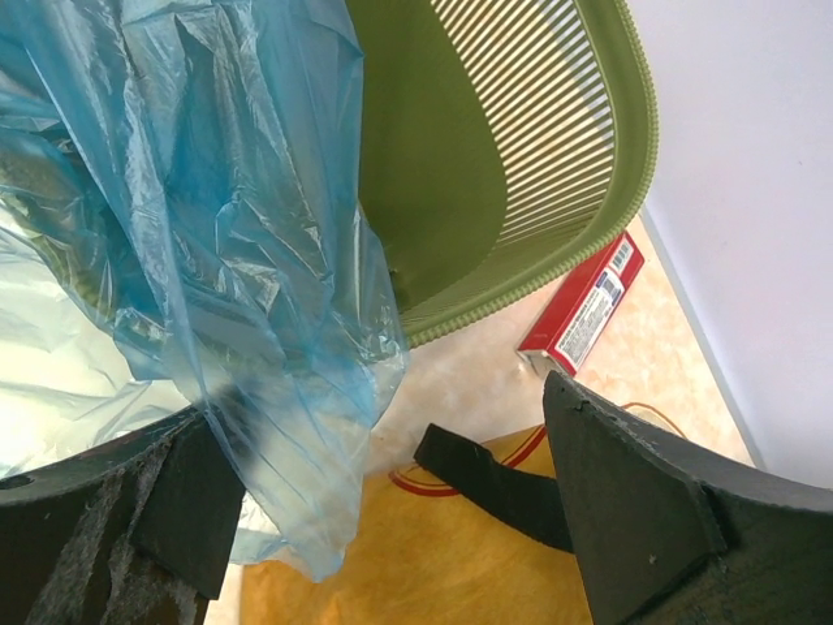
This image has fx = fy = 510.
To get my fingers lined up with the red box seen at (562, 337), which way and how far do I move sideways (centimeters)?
About 14.8 centimeters to the right, I think.
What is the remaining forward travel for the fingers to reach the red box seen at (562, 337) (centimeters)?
Approx. 22.6 centimeters.
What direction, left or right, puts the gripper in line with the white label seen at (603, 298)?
Right, that's it.
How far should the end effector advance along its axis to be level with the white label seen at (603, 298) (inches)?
10.9 inches more.
